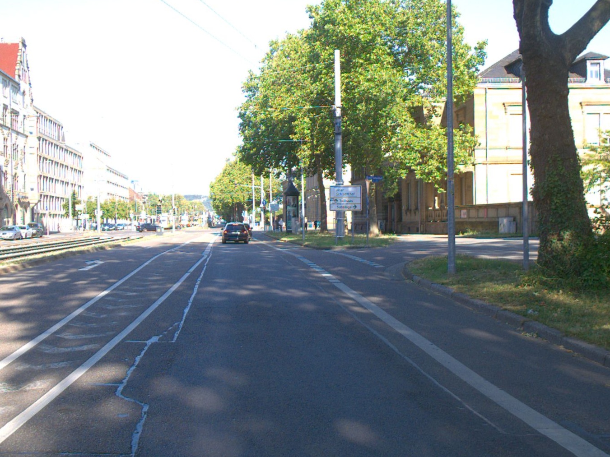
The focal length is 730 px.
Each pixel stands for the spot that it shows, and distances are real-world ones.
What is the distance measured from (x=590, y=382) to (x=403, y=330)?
3.35 meters

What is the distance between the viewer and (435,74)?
151 ft

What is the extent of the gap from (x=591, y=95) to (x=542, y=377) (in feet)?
152

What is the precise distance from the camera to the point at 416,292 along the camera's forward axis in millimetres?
15689

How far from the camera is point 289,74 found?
47805 millimetres

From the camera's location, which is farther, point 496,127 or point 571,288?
point 496,127

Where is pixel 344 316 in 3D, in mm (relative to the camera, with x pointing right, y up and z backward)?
(647, -1372, -12058)

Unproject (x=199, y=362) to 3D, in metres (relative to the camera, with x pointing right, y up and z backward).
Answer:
(-1.15, -1.39, -7.89)

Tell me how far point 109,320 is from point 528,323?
249 inches

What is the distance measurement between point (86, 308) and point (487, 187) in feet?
133

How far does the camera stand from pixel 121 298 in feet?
45.9

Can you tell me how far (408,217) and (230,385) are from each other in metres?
52.9

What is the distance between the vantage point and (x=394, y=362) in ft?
27.5

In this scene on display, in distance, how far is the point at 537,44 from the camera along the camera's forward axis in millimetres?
12962

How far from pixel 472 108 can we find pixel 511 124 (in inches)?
114

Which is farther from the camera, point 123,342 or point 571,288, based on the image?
point 571,288

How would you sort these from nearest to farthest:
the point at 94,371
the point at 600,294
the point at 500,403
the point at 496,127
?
1. the point at 500,403
2. the point at 94,371
3. the point at 600,294
4. the point at 496,127

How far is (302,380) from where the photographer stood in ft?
23.5

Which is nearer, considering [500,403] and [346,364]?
[500,403]

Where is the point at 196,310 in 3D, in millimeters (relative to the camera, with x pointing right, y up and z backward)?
(-1849, -1328, -12300)

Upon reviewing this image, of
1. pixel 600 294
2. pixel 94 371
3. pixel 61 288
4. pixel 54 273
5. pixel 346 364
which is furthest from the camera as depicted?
pixel 54 273

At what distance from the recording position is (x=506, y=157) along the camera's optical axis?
4944 centimetres

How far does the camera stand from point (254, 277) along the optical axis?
61.6 feet
